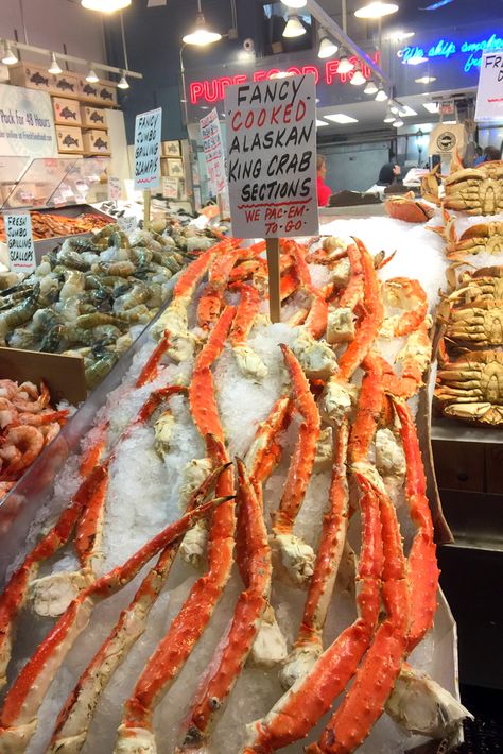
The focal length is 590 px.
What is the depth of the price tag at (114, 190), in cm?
678.5
